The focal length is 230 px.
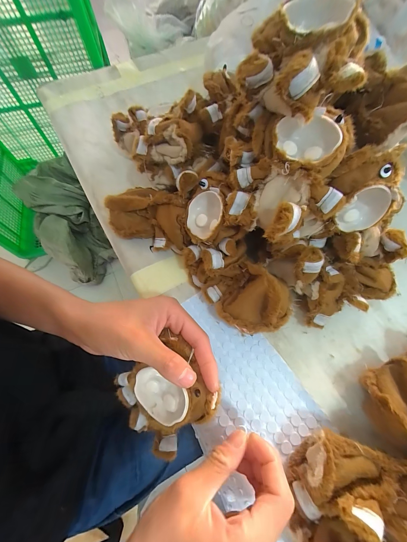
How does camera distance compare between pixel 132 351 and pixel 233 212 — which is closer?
pixel 132 351

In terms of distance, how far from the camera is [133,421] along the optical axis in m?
0.257

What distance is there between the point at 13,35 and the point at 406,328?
1281 millimetres

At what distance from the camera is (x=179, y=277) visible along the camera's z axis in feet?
1.056

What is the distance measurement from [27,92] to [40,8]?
28.4cm

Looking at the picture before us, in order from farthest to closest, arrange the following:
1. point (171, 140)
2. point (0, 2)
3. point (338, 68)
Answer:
point (0, 2), point (171, 140), point (338, 68)

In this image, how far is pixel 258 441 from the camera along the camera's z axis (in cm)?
19.3

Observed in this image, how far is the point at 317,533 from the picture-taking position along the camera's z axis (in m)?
0.195

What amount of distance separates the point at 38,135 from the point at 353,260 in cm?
135.5

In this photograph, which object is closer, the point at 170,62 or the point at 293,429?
the point at 293,429

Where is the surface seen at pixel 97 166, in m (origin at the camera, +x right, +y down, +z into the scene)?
(-0.183, -0.180, 0.395)

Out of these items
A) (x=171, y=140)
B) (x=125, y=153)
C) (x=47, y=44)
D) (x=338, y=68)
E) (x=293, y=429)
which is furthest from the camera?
(x=47, y=44)

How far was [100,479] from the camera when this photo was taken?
320 millimetres

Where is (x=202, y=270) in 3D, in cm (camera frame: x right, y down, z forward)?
(-0.1, -0.1, 28.9)

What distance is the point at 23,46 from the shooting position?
0.765 meters

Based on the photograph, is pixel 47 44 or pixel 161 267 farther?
pixel 47 44

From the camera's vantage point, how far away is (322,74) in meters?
0.192

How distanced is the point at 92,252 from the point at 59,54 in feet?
2.391

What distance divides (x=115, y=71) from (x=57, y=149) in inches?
33.34

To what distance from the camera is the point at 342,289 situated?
277 millimetres

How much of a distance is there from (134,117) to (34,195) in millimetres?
903

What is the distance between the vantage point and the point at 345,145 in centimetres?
20.9

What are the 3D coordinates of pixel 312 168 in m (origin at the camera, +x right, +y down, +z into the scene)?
(0.098, -0.092, 0.206)
